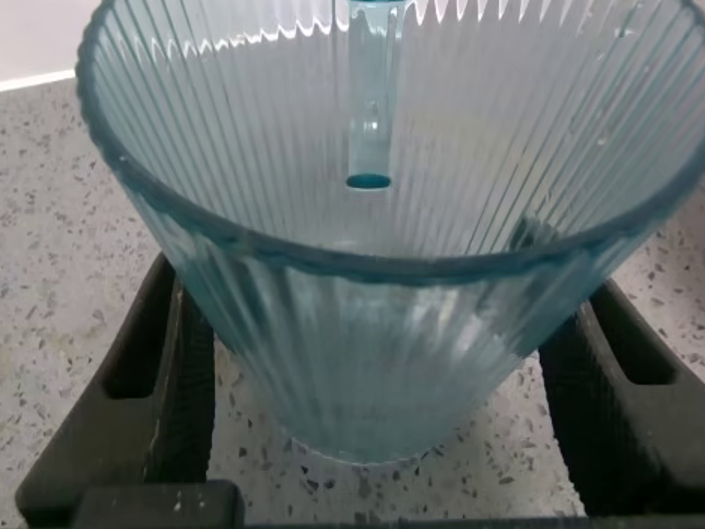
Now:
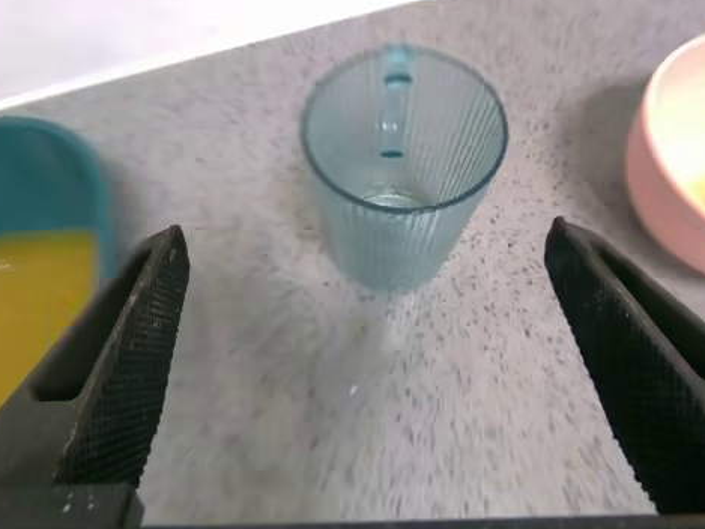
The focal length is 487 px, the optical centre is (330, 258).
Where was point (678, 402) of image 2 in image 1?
on the gripper
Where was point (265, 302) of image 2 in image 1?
hidden
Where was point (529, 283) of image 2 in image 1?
hidden
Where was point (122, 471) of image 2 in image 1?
on the gripper
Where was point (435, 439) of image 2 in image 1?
out of view
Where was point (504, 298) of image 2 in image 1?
hidden
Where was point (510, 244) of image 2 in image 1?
hidden
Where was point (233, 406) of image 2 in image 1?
out of view
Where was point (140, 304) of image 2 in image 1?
on the gripper
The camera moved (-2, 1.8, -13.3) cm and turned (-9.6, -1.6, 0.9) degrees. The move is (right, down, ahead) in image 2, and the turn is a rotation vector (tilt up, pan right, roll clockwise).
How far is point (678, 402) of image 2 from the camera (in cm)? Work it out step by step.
Match in image 1: it moves with the camera, so can't triangulate
Estimated depth ≈ 7.5 cm
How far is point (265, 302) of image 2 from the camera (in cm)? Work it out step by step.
Match in image 1: hidden, so can't triangulate
Estimated depth ≈ 28.4 cm
